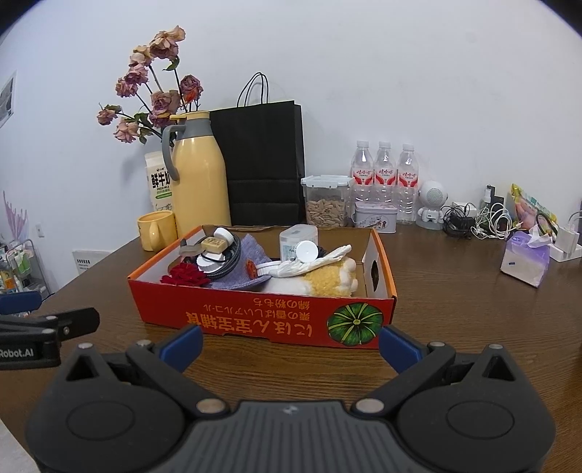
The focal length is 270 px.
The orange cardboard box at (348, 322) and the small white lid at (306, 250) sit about 104 millimeters from each other.
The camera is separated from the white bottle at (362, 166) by 663 millimeters.
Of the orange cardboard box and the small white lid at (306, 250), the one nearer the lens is the orange cardboard box.
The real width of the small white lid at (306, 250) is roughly 28 millimeters.
